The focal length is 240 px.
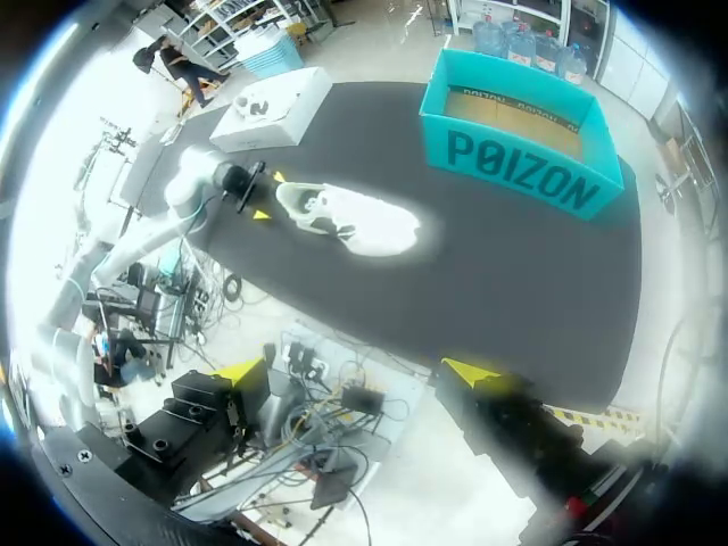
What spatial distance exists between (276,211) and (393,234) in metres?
0.313

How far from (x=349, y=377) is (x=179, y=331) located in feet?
5.363

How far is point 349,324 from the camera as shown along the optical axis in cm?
47.1

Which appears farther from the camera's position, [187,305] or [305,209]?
[187,305]

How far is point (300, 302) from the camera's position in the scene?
0.515 metres

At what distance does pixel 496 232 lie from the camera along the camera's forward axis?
1.327 feet

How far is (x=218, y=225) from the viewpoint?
660 mm

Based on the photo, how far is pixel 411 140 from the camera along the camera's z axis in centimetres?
49.6

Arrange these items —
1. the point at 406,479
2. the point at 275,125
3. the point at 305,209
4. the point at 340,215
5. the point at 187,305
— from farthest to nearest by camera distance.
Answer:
the point at 187,305 → the point at 406,479 → the point at 275,125 → the point at 305,209 → the point at 340,215

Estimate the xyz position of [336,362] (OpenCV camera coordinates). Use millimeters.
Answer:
(-102, 428, 1134)

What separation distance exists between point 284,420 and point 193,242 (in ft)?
3.059

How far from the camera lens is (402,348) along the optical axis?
431 millimetres

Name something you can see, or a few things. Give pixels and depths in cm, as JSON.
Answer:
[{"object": "sneaker", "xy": [349, 220], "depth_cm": 41.7}]

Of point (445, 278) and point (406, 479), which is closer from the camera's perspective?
point (445, 278)

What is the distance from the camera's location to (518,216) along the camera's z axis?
393 mm

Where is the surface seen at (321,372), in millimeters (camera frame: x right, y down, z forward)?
(-178, 486, 1133)

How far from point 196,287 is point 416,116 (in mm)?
2013

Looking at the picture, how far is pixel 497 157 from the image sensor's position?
0.340 metres
